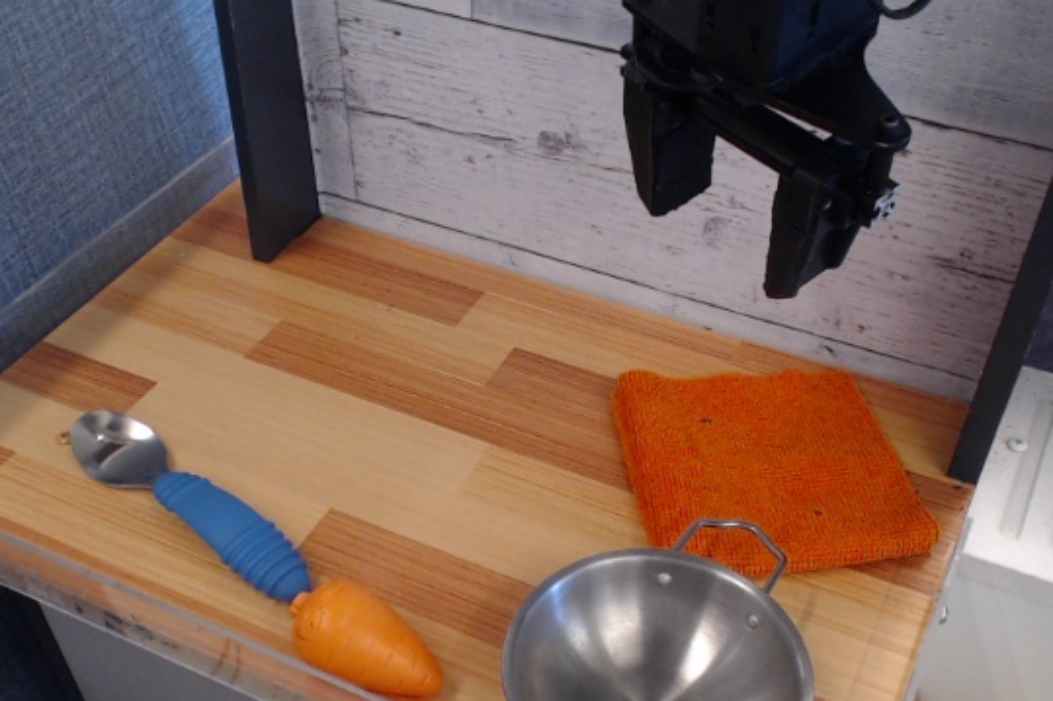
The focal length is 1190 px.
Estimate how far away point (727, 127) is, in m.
0.346
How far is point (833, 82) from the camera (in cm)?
31.7
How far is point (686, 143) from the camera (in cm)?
37.5
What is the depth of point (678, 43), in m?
0.336
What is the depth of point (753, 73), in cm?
31.5
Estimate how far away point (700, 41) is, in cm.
32.6
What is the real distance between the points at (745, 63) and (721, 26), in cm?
1.2
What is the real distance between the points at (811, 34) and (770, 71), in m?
0.015
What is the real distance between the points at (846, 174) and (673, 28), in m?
0.067
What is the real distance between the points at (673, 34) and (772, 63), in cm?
3.8
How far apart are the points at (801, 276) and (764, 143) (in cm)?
3.9
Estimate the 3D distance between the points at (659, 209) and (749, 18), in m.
0.089
